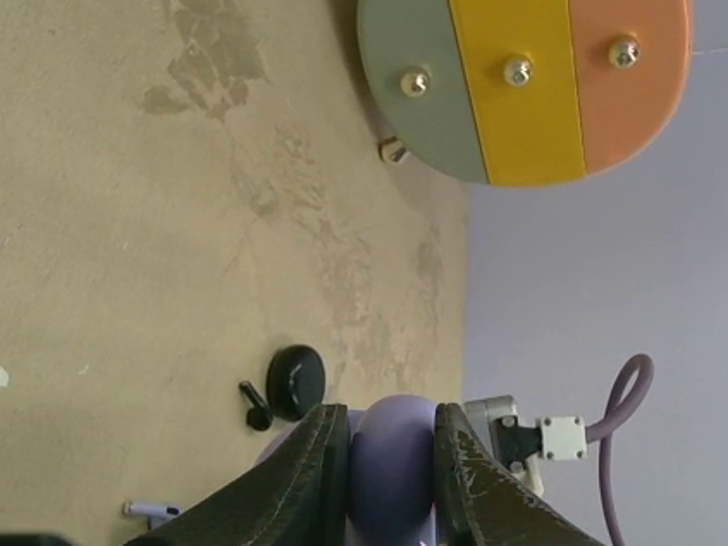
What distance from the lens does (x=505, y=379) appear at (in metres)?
0.817

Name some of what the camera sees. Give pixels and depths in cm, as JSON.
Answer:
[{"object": "case", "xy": [393, 490], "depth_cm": 13.0}]

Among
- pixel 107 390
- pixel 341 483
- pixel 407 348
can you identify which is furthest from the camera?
pixel 407 348

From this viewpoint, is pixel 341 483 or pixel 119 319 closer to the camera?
pixel 341 483

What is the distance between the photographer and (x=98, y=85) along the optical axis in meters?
0.302

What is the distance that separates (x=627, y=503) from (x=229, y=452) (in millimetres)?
542

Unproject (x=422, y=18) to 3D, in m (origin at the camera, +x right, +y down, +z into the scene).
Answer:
(0.042, -0.180, 0.479)

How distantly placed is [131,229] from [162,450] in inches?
4.15

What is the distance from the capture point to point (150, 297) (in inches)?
12.77

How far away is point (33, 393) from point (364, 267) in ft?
1.053

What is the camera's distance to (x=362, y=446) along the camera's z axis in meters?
0.135

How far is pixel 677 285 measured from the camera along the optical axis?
2.520ft

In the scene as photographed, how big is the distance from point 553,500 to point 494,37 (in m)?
0.534

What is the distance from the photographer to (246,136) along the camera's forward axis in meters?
0.405

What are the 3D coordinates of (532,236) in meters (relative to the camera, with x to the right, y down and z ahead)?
(0.217, -0.046, 0.849)

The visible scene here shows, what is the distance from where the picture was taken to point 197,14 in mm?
367

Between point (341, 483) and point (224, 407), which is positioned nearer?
point (341, 483)

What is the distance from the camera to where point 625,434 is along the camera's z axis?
74.9cm
